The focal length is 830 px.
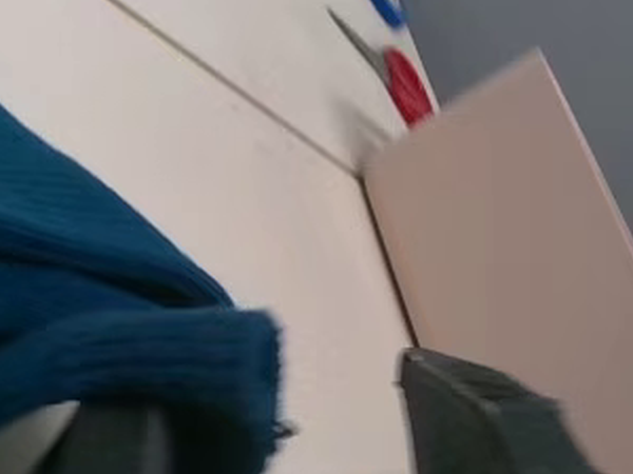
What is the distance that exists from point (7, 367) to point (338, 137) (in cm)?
34.1

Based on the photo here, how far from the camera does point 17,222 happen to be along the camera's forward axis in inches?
4.54

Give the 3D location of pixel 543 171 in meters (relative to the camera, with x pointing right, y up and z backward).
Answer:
(0.100, 0.029, -0.391)

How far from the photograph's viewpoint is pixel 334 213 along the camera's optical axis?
36.6 centimetres

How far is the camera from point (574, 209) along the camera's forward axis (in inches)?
15.03

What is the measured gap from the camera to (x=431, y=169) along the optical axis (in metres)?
0.415

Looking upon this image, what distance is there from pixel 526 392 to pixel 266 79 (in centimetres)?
28.3

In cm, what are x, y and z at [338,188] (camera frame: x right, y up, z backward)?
(0.9, 2.1, -38.3)

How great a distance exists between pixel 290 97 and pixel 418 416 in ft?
0.952

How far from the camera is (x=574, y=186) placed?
384 mm

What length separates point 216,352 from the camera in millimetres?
80

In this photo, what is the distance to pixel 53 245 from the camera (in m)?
0.117

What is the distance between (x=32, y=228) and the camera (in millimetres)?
116

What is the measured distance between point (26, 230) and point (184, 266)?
2.8cm

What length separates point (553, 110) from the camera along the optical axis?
1.294 feet

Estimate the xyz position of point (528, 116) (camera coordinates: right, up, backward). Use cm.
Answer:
(9.6, 5.4, -40.0)
